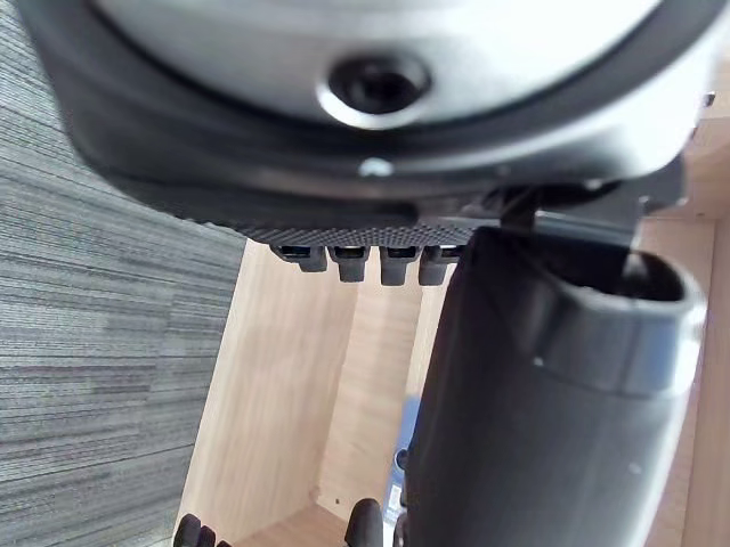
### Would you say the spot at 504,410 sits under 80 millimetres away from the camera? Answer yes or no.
yes

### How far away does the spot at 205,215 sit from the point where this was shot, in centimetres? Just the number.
6.6

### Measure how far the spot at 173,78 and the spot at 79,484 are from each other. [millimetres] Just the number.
784

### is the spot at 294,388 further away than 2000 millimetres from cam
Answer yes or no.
no

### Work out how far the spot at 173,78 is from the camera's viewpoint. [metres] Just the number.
0.046

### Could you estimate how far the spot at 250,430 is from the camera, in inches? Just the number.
30.3

